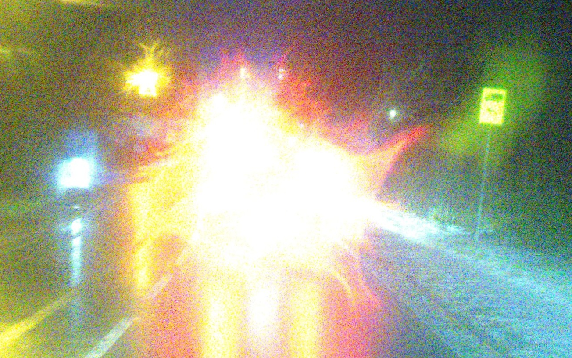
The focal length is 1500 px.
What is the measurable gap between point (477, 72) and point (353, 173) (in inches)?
1309

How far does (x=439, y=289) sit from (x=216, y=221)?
4.69 meters

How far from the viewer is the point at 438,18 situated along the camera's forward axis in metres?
26.6

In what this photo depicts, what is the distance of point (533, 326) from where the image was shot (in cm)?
1422

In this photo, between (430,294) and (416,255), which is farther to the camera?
(416,255)

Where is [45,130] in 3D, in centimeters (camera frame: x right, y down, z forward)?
(-891, -178, 5578)

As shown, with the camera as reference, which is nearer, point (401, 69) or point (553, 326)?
point (553, 326)

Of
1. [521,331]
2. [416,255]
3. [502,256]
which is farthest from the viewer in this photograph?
[416,255]

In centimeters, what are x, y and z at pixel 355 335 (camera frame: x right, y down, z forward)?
(67, 149, 1440)

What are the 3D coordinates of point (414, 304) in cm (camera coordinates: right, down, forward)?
(153, 149, 1787)

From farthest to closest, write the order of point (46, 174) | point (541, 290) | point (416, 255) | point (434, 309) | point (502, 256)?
point (46, 174), point (416, 255), point (502, 256), point (541, 290), point (434, 309)

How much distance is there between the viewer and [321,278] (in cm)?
2247

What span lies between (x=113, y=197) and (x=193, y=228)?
1447 inches

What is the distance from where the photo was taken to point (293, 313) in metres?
22.6

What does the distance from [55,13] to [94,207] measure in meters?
7.87

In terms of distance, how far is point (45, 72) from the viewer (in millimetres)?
56016

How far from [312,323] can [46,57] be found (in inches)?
1375

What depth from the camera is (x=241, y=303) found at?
74.0 feet

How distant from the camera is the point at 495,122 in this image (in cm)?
2642

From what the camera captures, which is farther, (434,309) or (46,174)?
(46,174)

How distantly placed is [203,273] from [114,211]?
37095 mm

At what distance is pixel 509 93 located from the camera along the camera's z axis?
86.3ft

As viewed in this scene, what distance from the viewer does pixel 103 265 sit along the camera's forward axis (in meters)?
58.6
